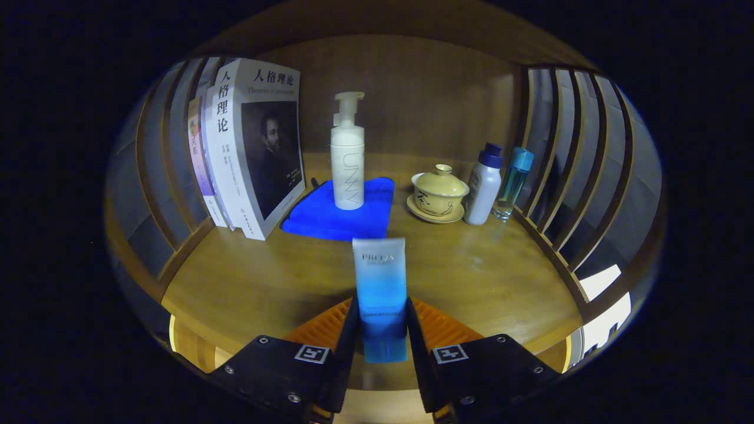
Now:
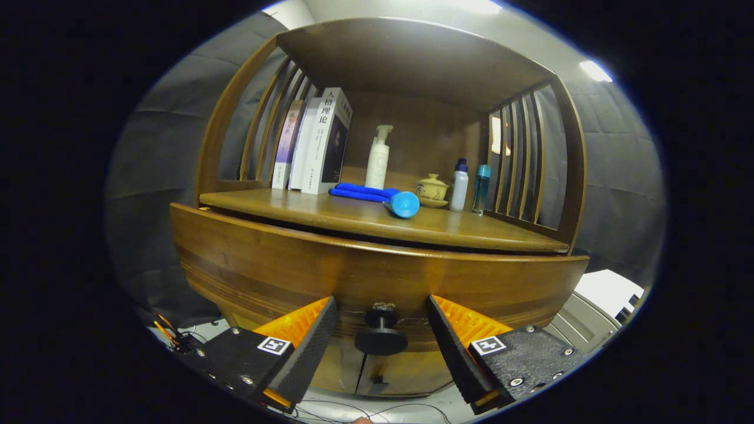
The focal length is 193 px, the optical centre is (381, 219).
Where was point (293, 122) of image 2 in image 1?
[196, 135]
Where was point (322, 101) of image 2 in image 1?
[215, 92]
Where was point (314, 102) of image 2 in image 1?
[209, 95]
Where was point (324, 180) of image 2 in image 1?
[269, 208]
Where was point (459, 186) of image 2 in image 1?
[485, 193]
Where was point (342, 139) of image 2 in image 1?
[287, 124]
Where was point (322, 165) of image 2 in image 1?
[253, 197]
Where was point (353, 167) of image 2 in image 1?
[319, 154]
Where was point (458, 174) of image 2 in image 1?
[485, 172]
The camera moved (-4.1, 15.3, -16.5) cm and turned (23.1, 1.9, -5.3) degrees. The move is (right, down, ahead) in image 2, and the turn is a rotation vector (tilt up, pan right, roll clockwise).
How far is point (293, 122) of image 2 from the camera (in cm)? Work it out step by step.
Same point in image 1: (196, 135)
Lens distortion: too large to triangulate
Depth by eye ≈ 32.7 cm
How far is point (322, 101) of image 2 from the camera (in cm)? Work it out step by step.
Same point in image 1: (215, 92)
Lens distortion: too large to triangulate
Depth by eye ≈ 30.5 cm
